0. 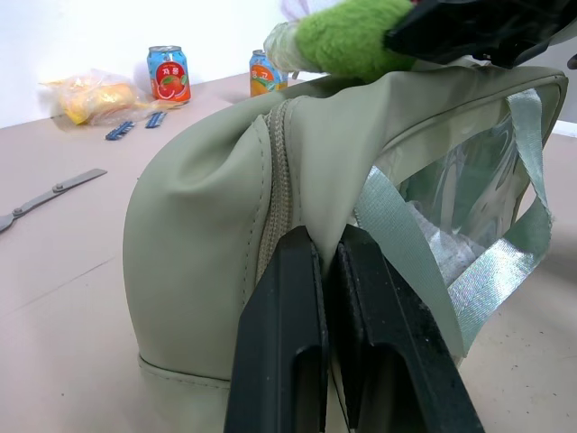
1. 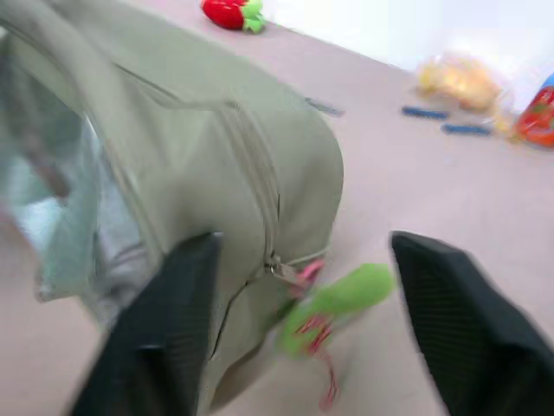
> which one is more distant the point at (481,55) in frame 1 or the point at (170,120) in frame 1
the point at (481,55) in frame 1
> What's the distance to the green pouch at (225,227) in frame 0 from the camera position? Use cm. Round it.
about 11 centimeters
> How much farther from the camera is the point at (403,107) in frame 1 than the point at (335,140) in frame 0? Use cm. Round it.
38 centimeters
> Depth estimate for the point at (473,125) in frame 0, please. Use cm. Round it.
about 16 centimeters
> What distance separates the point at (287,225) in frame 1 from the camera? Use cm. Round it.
about 14 centimeters
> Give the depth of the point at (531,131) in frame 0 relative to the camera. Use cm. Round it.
about 20 centimeters
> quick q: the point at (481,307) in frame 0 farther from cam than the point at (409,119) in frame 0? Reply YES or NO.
YES
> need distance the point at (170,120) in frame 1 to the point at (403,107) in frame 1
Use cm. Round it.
about 45 centimeters
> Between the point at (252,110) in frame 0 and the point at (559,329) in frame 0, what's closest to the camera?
the point at (252,110) in frame 0
